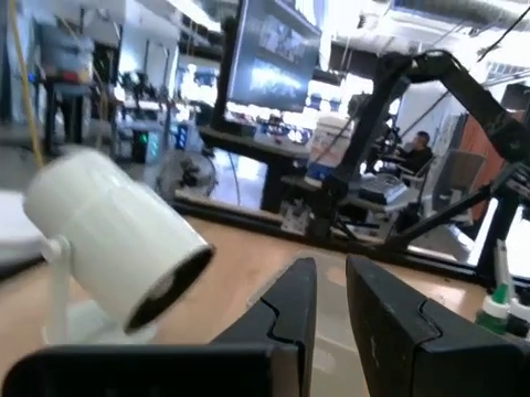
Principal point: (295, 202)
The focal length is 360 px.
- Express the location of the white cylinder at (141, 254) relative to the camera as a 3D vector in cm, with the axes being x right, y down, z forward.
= (-12.1, 4.0, 28.1)
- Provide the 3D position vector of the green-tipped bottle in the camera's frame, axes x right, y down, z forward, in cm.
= (22.9, 13.1, 41.2)
